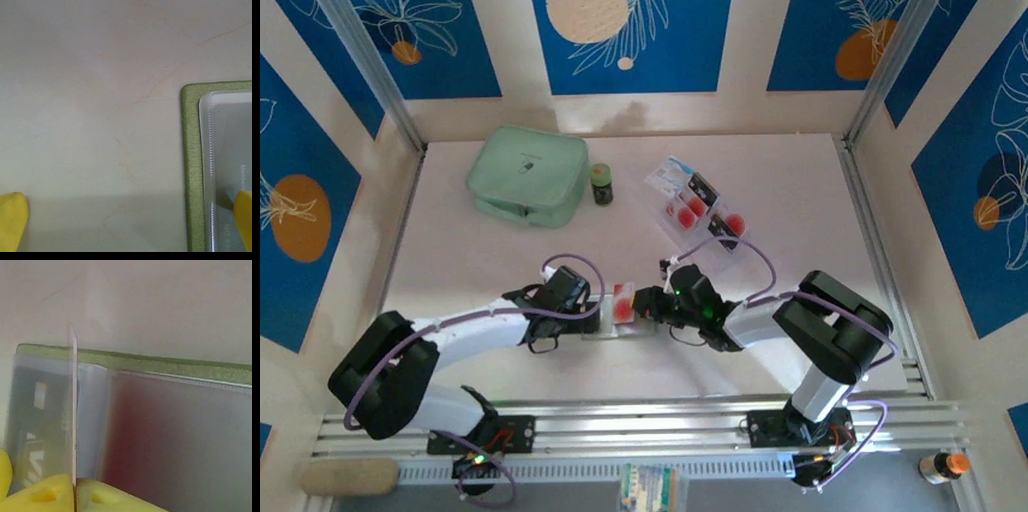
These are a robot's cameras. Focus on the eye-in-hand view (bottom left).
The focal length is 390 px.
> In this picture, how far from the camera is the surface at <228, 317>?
It's 11.5 cm away.
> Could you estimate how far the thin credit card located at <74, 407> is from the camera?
About 13.9 cm from the camera.
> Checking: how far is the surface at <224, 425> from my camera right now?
It's about 10.8 cm away.
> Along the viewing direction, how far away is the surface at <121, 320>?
Depth: 14.5 cm.
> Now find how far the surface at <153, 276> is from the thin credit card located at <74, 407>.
Around 5.4 cm.
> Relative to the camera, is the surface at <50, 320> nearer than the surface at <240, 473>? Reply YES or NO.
NO
